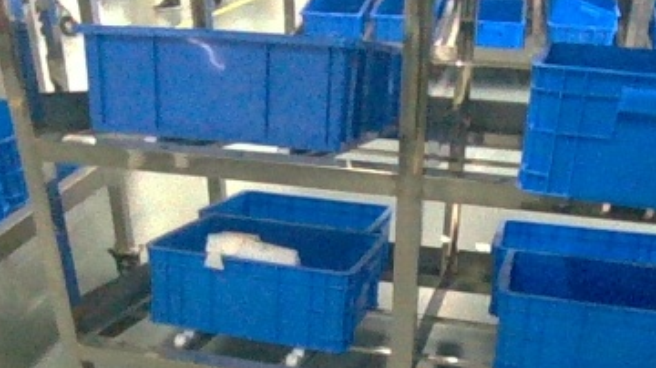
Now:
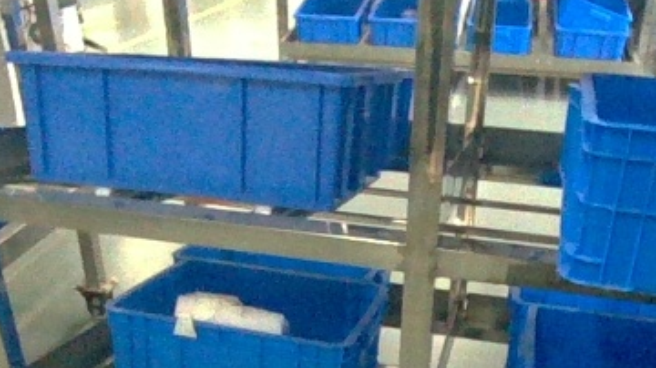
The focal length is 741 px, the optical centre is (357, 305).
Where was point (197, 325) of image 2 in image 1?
[224, 258]
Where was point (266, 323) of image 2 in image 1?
[283, 256]
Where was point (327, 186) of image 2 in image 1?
[334, 131]
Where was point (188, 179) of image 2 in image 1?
[221, 127]
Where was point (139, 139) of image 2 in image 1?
[181, 95]
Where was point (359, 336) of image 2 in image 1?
[362, 268]
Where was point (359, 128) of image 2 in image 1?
[361, 86]
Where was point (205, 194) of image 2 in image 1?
[235, 138]
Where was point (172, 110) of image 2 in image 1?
[209, 70]
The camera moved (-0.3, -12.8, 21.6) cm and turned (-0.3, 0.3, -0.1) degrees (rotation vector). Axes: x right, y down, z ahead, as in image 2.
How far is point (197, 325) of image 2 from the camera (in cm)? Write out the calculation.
In image 1: (224, 258)
Lens distortion: small
Without the rotation = (224, 258) rotated by (0.3, -0.3, 0.1) degrees = (220, 254)
Disparity in y = 254 - 325 = -71 px
Pixels from centre = 254 - 305 = -51 px
Depth = (focal length * move down - pixels from centre * move ahead) / disparity = (741 * (-12.8) - (-51) * 21.6) / (-71) = (-9484.8 - (-1101.6)) / (-71) = -8383.2 / (-71) = 118.1 cm
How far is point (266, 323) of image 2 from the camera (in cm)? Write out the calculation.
In image 1: (283, 256)
Lens distortion: small
Without the rotation = (283, 256) rotated by (0.3, -0.3, 0.1) degrees = (279, 252)
Disparity in y = 252 - 323 = -71 px
Pixels from centre = 252 - 305 = -53 px
Depth = (focal length * move down - pixels from centre * move ahead) / disparity = (741 * (-12.8) - (-53) * 21.6) / (-71) = (-9484.8 - (-1144.8)) / (-71) = -8340 / (-71) = 117.5 cm
